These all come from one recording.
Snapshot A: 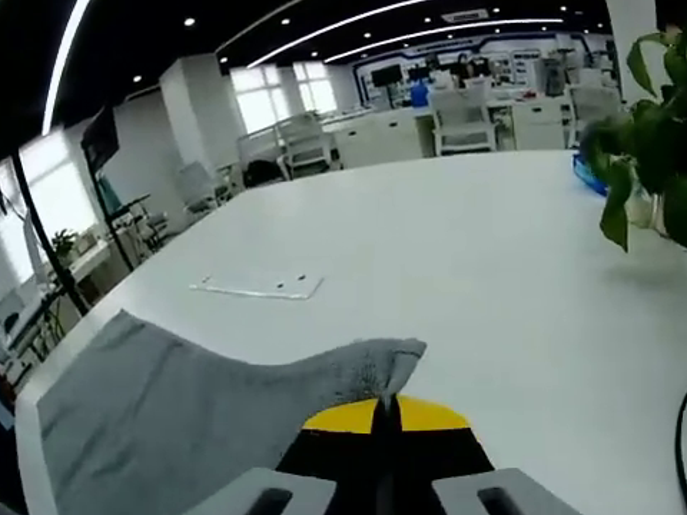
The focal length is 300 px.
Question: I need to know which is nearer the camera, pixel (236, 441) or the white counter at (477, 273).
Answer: pixel (236, 441)

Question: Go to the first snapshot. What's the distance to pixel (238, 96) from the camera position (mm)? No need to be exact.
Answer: 5033 millimeters

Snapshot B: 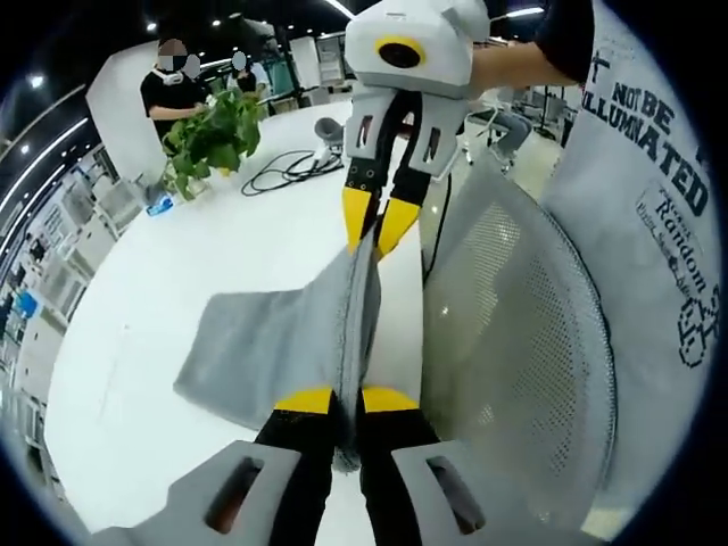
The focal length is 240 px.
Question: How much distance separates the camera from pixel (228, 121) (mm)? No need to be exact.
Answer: 486 millimeters

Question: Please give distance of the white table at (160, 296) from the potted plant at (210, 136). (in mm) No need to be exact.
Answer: 433 millimeters

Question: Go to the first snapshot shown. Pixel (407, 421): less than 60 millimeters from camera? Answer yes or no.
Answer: no

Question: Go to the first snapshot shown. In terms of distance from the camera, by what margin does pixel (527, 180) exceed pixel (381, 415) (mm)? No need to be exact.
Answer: 401 millimeters

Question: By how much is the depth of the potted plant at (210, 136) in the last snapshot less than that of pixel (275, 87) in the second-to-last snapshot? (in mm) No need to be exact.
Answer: 5207 millimeters

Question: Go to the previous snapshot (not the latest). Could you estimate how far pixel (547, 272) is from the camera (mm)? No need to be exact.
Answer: 278 millimeters

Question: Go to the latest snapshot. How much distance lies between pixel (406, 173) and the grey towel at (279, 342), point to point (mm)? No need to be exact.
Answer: 252 millimeters

